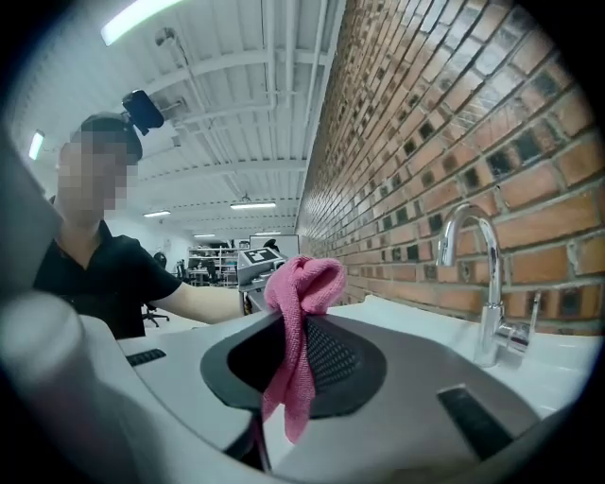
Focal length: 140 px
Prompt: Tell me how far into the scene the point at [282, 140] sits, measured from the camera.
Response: It's about 2.002 m away.

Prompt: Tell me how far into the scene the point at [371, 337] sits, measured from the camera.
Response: It's about 0.063 m away.

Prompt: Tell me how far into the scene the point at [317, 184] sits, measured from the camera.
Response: It's about 1.605 m away.

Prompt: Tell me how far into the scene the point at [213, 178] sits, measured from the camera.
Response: It's about 2.690 m away.

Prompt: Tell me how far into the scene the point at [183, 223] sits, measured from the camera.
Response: It's about 3.930 m away.

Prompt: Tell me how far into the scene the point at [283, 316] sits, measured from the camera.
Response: It's about 0.092 m away.

